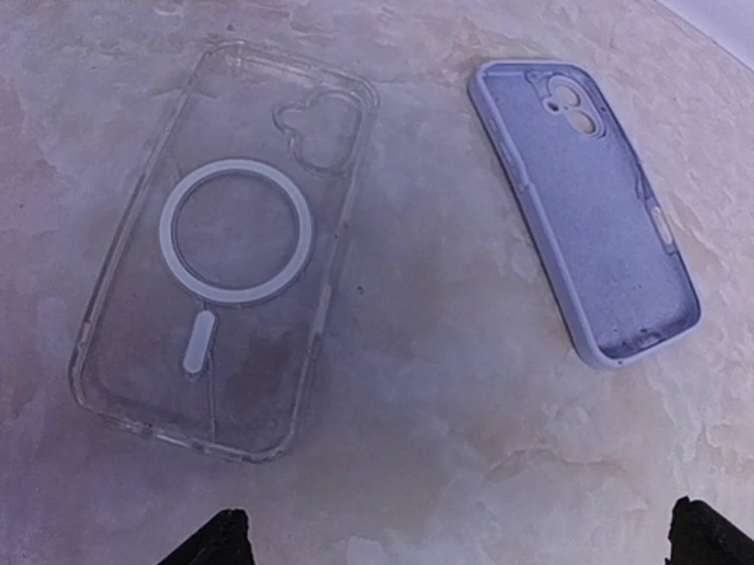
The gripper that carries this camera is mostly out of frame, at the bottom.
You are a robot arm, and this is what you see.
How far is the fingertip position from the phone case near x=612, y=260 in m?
0.165 m
